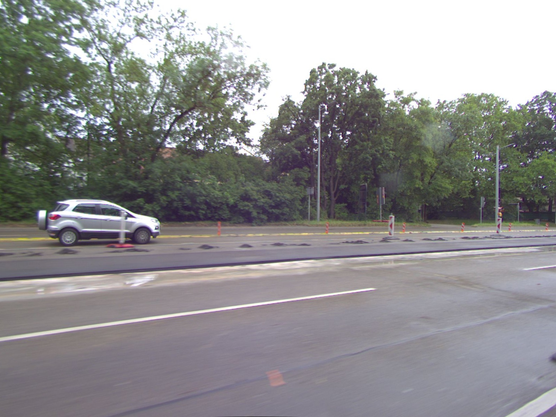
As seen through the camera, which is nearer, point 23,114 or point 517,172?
point 23,114

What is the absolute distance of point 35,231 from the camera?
11.1 meters

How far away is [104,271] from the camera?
7.71 meters

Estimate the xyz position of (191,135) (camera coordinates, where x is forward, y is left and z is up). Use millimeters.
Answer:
(34466, 8838, 7196)

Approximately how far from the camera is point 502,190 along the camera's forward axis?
63438 millimetres

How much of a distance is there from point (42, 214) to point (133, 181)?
10.2 meters

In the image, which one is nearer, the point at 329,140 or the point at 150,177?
the point at 150,177

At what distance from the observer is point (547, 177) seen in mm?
55174

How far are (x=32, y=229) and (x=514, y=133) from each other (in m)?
75.2

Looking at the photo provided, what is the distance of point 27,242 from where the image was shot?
11606 mm

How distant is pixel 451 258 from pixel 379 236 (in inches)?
330

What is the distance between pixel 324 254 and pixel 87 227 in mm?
8458

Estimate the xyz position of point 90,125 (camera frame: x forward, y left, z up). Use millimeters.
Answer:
(27545, 15506, 6594)

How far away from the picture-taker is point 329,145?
1367 inches

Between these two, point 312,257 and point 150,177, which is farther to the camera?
point 150,177

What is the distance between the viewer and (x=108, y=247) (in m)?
10.8

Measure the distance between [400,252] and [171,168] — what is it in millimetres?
17703

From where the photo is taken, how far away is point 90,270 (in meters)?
7.60

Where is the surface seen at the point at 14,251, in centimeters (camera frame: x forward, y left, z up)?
(967, 778, -121)

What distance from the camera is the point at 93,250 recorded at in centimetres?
1023

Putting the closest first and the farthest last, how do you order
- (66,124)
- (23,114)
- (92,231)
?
(92,231), (23,114), (66,124)

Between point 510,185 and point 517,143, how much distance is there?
35.6 feet

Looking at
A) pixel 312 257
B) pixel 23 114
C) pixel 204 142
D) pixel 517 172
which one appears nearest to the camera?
pixel 312 257
